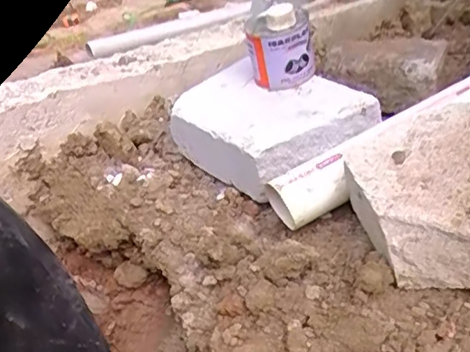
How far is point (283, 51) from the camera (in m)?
0.77
